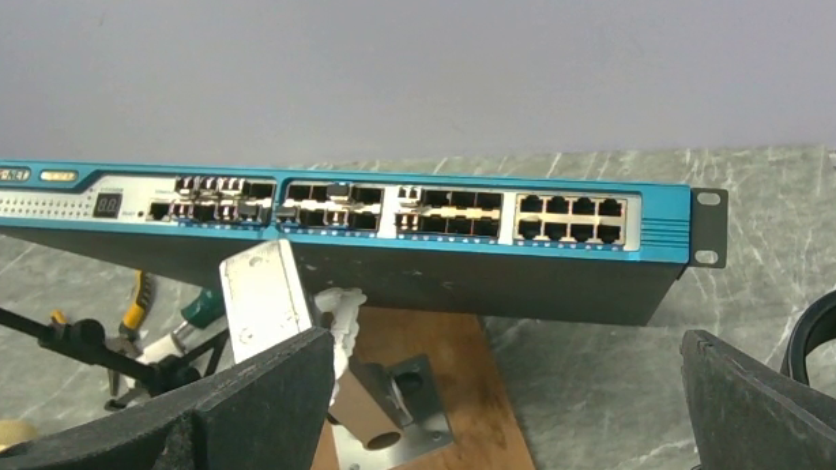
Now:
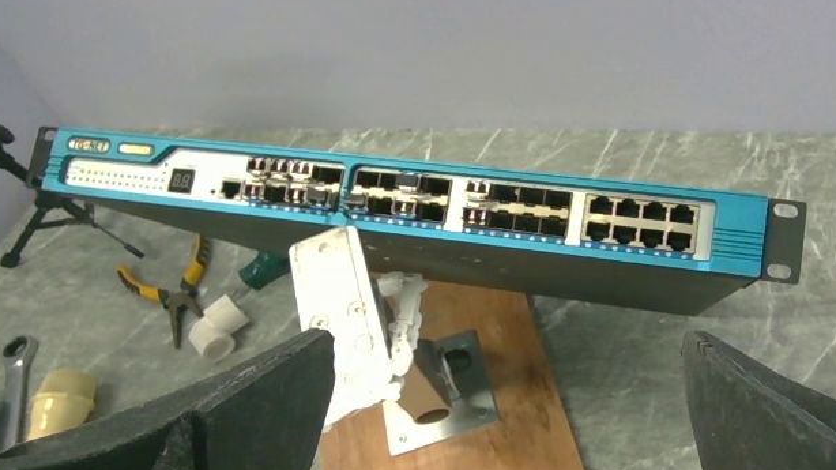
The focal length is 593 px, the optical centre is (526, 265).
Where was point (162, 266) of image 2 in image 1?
[99, 311]
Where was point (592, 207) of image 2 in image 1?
[523, 206]
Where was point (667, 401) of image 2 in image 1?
[622, 411]
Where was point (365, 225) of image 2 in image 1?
[298, 238]
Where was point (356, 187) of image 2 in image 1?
[287, 200]
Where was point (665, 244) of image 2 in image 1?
[595, 238]
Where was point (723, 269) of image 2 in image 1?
[653, 257]
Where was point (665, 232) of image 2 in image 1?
[594, 226]
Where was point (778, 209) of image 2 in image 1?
[701, 197]
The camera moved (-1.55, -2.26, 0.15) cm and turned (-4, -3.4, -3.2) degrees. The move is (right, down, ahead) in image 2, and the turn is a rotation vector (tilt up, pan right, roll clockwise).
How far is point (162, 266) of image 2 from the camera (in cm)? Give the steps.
Match in image 1: (99, 311)
Lens distortion: small
With the camera's turn undone = (99, 311) rotated by (4, 3.4, 3.2) degrees = (150, 247)
Parallax in y = 247 − 266 = -19 px
Pixels from centre = 247 − 265 = -18 px
Depth = (focal length × move down − pixels from centre × move ahead) / parallax = (593 × (-2.26) − (-18) × 0.15) / (-19) = (-1340.18 − (-2.7)) / (-19) = -1337.48 / (-19) = 70.4 cm
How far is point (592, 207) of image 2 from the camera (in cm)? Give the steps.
Match in image 1: (523, 206)
Lens distortion: small
With the camera's turn undone = (523, 206) rotated by (4, 3.4, 3.2) degrees = (563, 165)
Parallax in y = 165 − 207 = -42 px
Pixels from centre = 165 − 265 = -100 px
Depth = (focal length × move down − pixels from centre × move ahead) / parallax = (593 × (-2.26) − (-100) × 0.15) / (-42) = (-1340.18 − (-15)) / (-42) = -1325.18 / (-42) = 31.6 cm
